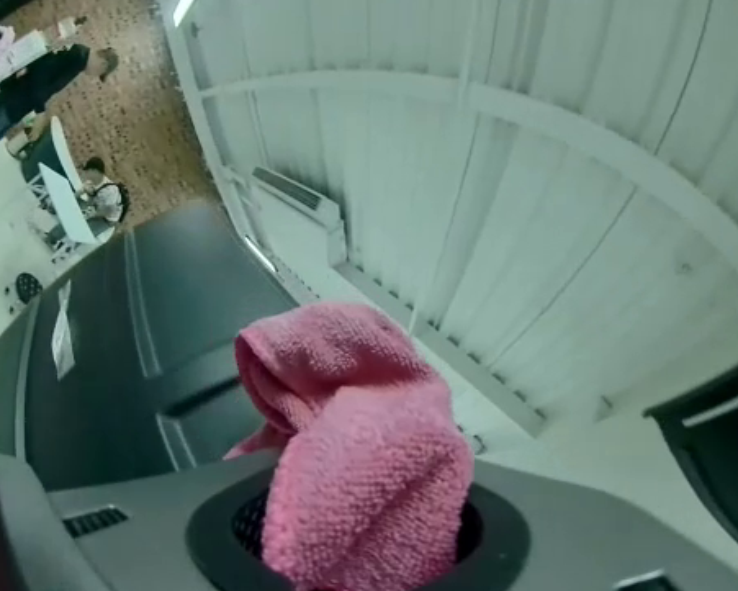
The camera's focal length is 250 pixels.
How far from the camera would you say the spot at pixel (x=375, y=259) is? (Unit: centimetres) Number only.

226.4

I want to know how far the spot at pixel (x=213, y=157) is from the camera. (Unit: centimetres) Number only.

335.0

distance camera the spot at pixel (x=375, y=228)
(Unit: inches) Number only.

79.6

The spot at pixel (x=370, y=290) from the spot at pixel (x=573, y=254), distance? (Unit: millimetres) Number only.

1718

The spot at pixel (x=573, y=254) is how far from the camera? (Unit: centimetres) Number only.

96.7

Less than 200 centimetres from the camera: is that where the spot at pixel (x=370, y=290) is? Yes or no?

No.

